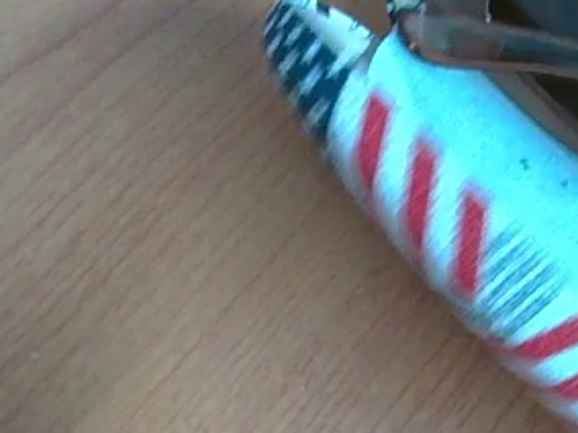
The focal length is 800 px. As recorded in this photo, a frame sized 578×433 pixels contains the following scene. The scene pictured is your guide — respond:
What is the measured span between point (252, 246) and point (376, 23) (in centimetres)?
5.5

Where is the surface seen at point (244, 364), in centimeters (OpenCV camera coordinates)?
(-0.8, 2.8, 14.8)

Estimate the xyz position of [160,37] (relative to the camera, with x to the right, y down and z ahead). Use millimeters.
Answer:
(-25, -34, 158)

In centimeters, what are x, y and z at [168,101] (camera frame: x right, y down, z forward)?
(-2.3, -2.2, 15.6)

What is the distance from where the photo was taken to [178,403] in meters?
0.144

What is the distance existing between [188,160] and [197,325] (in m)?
0.031

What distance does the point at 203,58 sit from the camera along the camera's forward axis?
15.9cm

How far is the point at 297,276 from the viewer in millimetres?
154

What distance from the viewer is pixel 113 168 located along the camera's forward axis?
5.91 inches

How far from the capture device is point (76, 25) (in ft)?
0.507

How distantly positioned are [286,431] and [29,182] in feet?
0.214

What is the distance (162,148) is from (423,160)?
51 mm

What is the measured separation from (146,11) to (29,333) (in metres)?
0.065

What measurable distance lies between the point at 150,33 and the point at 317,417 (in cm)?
8.0

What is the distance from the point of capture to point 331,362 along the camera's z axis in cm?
15.2

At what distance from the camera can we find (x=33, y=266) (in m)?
0.143

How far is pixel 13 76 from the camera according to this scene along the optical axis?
0.150 metres

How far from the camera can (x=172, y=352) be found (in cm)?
14.5
